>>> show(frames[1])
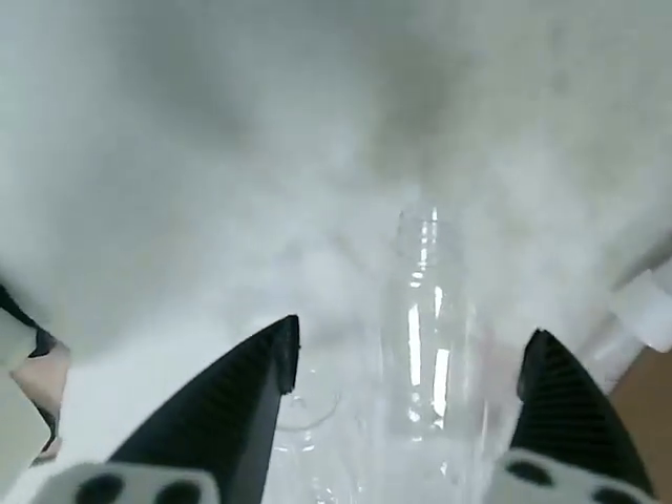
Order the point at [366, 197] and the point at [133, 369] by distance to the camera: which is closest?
point at [366, 197]
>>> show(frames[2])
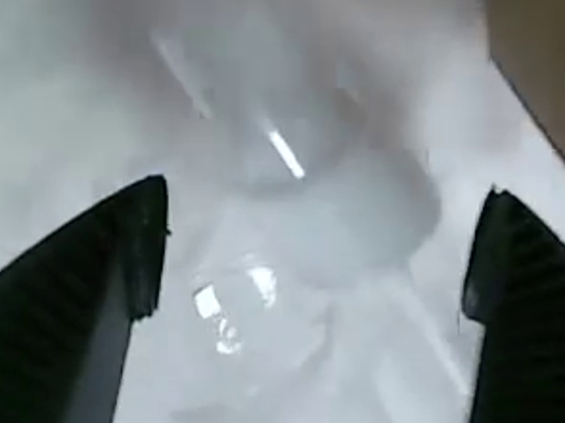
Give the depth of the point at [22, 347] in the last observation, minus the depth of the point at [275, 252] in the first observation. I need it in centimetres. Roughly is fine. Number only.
-7
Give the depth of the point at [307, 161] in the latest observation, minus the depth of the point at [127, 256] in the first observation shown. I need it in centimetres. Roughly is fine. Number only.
-3
